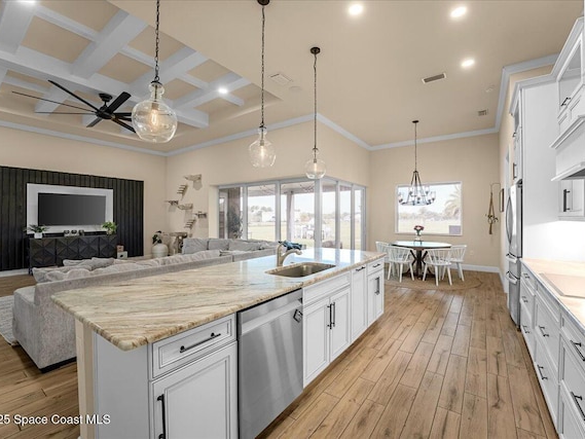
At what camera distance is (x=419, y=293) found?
4.73 meters

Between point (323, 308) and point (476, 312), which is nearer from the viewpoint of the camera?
point (323, 308)

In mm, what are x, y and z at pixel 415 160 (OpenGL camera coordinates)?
(3351, 1589, -7328)

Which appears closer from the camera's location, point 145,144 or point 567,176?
point 567,176

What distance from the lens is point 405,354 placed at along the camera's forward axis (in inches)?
107

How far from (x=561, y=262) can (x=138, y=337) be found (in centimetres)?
366

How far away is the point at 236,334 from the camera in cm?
149

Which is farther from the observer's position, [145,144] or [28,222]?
[145,144]

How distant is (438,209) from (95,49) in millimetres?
7596

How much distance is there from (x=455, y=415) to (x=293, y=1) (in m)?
3.72

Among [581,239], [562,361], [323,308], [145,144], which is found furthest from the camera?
[145,144]

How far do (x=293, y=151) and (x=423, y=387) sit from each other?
15.8 ft

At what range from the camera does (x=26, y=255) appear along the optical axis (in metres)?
6.40

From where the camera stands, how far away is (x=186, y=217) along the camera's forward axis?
8317 millimetres

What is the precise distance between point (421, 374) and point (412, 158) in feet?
20.5

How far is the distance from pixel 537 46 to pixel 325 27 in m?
2.68

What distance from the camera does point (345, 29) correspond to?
3030 mm

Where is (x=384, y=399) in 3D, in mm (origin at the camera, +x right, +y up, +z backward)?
(696, -1362, -2059)

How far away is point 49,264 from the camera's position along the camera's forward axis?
6334mm

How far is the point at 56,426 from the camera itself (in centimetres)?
188

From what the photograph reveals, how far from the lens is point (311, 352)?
2.08 m

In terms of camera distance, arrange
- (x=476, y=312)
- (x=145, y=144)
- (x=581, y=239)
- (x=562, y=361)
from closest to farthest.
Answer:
(x=562, y=361), (x=581, y=239), (x=476, y=312), (x=145, y=144)

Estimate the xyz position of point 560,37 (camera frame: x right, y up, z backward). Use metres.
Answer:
(3.14, 2.13, -3.11)
